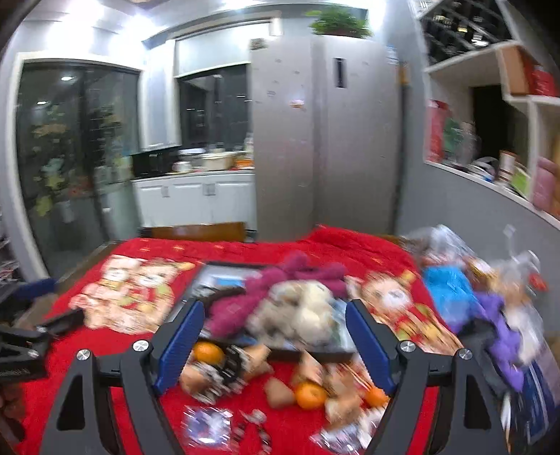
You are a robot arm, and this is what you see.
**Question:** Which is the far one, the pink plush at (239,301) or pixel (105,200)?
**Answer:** pixel (105,200)

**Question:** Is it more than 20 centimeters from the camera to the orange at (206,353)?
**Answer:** Yes

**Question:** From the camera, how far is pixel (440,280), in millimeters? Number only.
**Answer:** 376

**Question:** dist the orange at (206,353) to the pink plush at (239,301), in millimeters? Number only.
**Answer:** 109

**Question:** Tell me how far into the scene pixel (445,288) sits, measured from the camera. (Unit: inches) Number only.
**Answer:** 13.5

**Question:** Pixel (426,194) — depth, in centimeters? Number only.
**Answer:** 94.5

